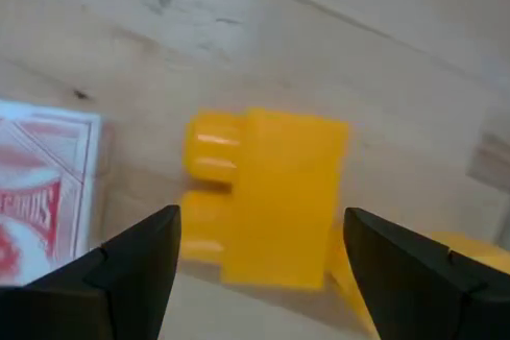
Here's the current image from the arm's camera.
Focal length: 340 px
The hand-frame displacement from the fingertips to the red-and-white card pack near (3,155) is 94 mm to the left, 14 mm up and 21 mm forward.
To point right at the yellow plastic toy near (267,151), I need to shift 3 mm to the right and 16 mm up.
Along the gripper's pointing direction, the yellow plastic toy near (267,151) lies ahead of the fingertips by 19 mm.
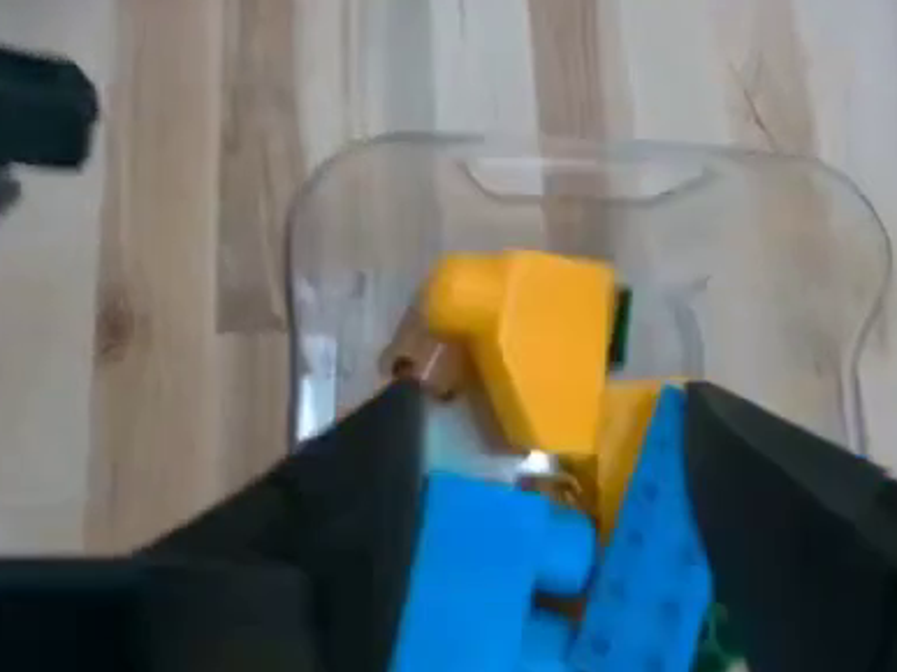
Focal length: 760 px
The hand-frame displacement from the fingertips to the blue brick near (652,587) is 40 mm to the right, 109 mm down and 83 mm forward.
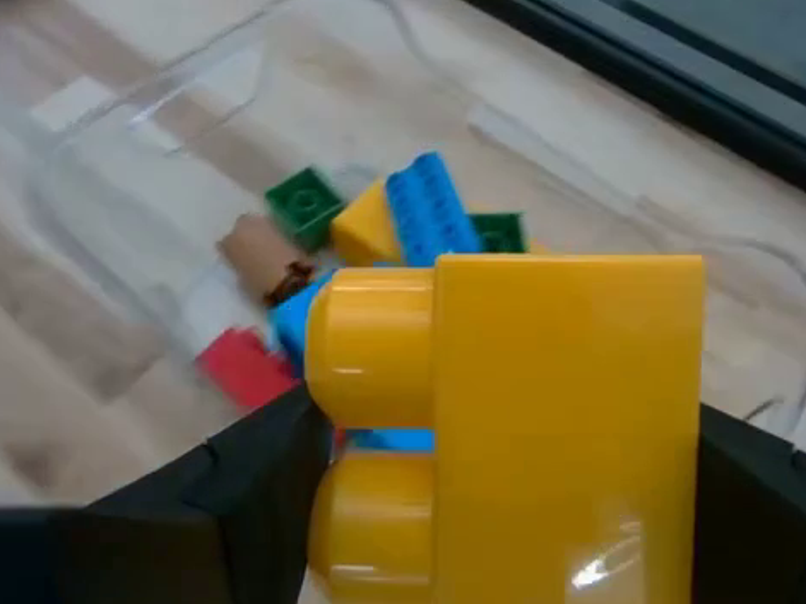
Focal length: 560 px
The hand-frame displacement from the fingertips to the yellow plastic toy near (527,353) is 4 mm to the right, 21 mm up and 24 mm back.
